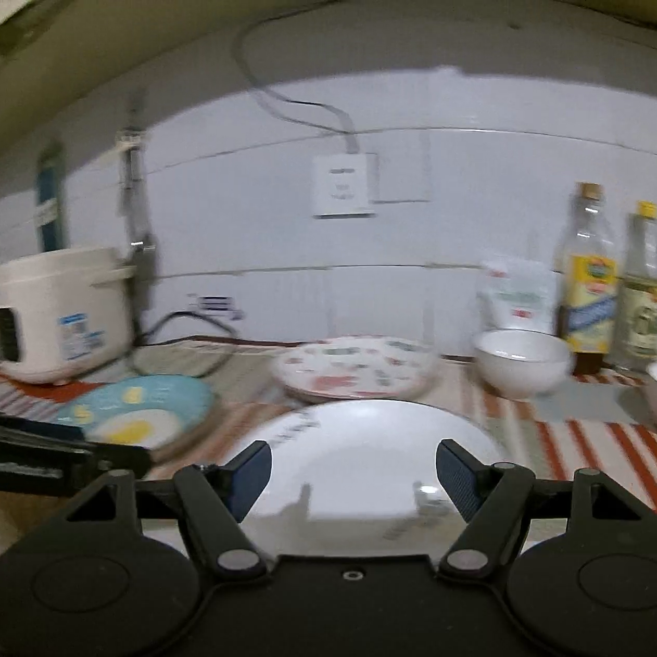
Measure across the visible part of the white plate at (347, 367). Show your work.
Physical span ≈ 19.8 cm
Opposite edges: (273, 371), (437, 365)
Span in the image = √((437 - 273)² + (371 - 365)²) = 164 px
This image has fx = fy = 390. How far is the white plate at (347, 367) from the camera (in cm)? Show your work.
Depth = focal length · physical span / span in the image = 390 · 19.8 / 164 = 47.1 cm
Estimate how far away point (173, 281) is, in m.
0.66
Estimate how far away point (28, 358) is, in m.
0.45
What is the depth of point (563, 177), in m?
0.45
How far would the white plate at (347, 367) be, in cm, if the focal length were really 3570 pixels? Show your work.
Depth = focal length · physical span / span in the image = 3570 · 19.8 / 164 = 431.0 cm
